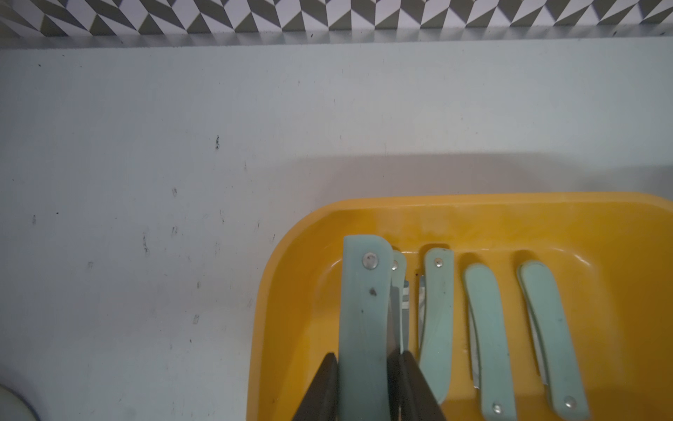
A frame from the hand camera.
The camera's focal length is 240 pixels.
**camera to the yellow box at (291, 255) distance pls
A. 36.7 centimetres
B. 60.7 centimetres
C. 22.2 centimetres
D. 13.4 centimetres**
D

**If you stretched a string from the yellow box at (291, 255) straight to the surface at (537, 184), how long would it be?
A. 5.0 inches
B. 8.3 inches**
B

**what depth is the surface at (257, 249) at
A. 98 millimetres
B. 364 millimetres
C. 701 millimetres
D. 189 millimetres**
D

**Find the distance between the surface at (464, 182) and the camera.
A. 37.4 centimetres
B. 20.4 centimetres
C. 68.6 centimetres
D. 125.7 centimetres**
B

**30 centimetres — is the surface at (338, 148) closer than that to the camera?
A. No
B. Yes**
B

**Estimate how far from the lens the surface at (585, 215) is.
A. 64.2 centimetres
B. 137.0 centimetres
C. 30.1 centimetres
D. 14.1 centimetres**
D

